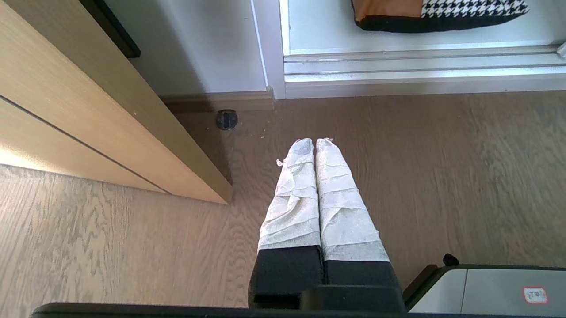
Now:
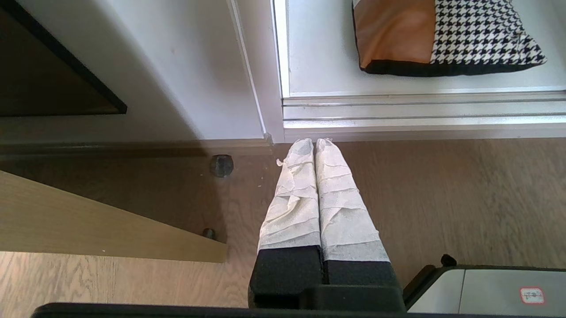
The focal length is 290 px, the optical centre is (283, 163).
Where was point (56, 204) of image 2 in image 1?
[103, 46]
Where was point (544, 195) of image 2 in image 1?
[530, 142]
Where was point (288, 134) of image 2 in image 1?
[289, 87]
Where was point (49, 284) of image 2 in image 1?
[67, 227]
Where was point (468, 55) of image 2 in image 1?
[456, 8]
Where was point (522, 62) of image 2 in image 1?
[507, 12]
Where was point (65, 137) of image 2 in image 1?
hidden
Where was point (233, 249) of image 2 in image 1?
[238, 194]
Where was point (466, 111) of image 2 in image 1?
[456, 64]
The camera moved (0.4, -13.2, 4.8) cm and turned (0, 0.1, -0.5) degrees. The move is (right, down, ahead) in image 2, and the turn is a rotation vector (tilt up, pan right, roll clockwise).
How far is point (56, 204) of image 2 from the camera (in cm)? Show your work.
Same point in image 1: (103, 46)
Lens distortion: small
Corrected for the turn = (103, 46) rotated by (0, -0.1, 0.5) degrees = (103, 44)
Shift in y = 44 - 204 = -160 px
Pixels from centre = 44 - 163 = -119 px
Depth = (focal length * move down - pixels from centre * move ahead) / shift = (290 * (-13.2) - (-119) * 4.8) / (-160) = (-3828 - (-571.2)) / (-160) = -3256.8 / (-160) = 20.4 cm
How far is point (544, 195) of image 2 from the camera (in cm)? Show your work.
Same point in image 1: (530, 142)
Lens distortion: small
Corrected for the turn = (530, 142) rotated by (0, -0.1, 0.5) degrees = (529, 144)
Shift in y = 144 - 195 = -51 px
Pixels from centre = 144 - 163 = -19 px
Depth = (focal length * move down - pixels from centre * move ahead) / shift = (290 * (-13.2) - (-19) * 4.8) / (-51) = (-3828 - (-91.2)) / (-51) = -3736.8 / (-51) = 73.3 cm
